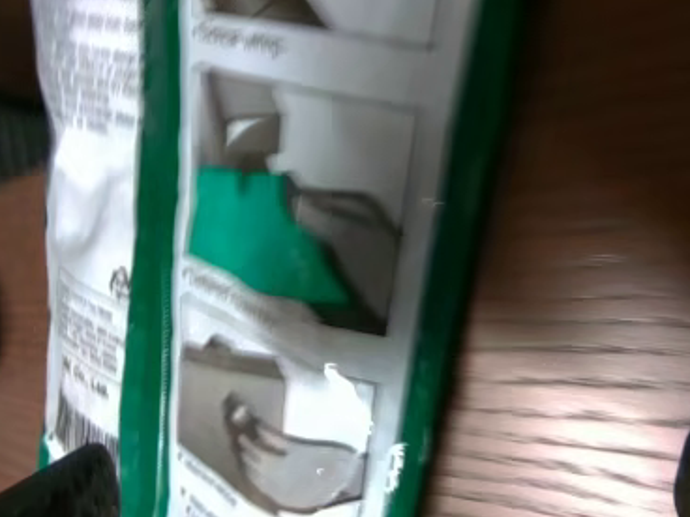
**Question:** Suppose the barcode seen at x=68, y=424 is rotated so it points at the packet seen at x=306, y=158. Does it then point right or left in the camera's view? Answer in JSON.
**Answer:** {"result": "right"}

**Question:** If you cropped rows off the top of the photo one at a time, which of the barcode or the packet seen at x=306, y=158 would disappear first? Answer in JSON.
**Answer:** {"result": "the packet"}

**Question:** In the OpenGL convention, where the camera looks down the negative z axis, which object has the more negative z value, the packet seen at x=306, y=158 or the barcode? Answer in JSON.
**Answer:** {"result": "the barcode"}

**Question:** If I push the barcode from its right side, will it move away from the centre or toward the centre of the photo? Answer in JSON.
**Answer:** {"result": "away from the centre"}

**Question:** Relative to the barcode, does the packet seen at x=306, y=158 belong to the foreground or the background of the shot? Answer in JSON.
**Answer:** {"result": "the foreground"}

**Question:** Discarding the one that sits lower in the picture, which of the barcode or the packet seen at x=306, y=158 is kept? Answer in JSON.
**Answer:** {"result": "the packet"}

